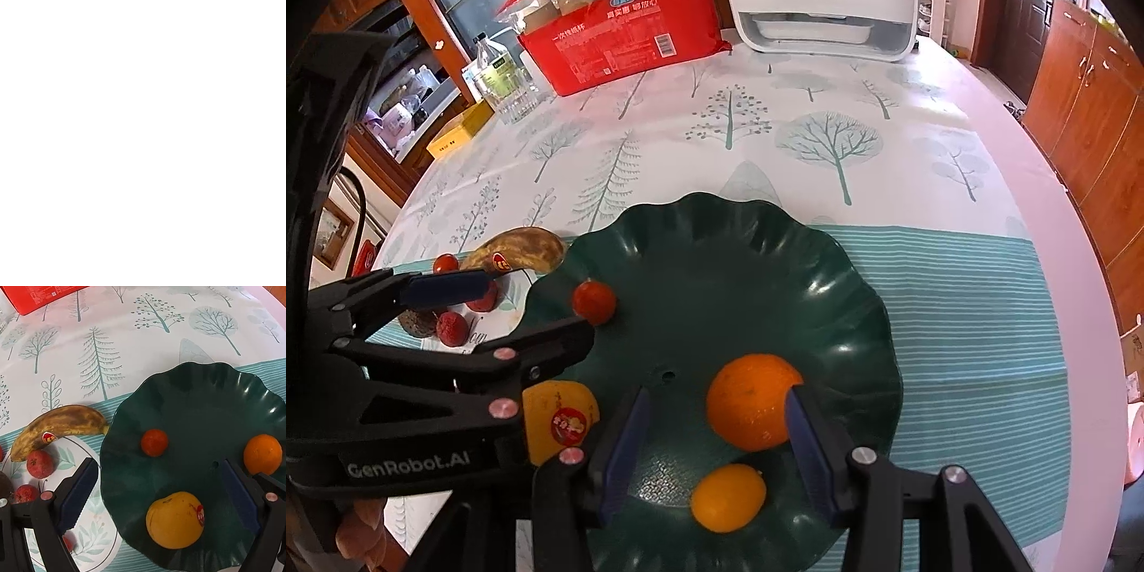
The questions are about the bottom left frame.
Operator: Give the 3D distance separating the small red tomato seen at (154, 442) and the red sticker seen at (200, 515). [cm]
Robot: About 8.1 centimetres, straight-line.
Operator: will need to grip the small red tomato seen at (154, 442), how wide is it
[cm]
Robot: The small red tomato seen at (154, 442): about 2.8 centimetres.
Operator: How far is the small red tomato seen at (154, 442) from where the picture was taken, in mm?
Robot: That's 166 millimetres.
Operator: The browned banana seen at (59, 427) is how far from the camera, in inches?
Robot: About 6.7 inches from the camera.
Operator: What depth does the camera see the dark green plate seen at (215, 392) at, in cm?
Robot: Approximately 20.3 centimetres.
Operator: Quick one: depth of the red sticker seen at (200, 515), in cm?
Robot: I'd say 12.7 centimetres.
